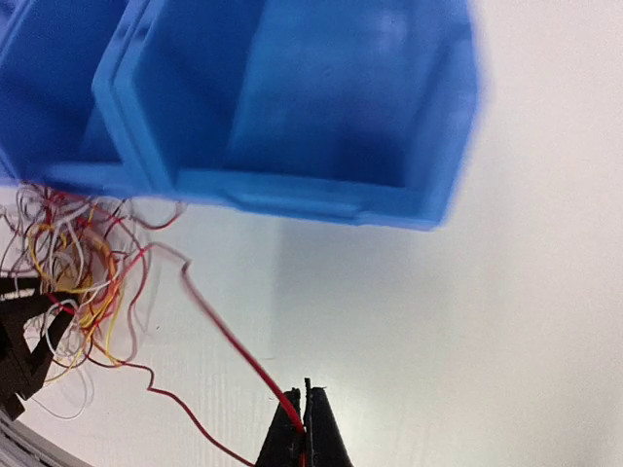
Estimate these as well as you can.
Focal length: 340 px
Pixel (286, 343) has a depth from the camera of 21 centimetres.
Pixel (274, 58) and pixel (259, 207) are 14 centimetres apart.
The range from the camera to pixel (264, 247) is 22 centimetres.
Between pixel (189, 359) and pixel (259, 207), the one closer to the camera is pixel (259, 207).
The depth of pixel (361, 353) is 20 centimetres.
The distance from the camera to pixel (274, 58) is 24 centimetres.
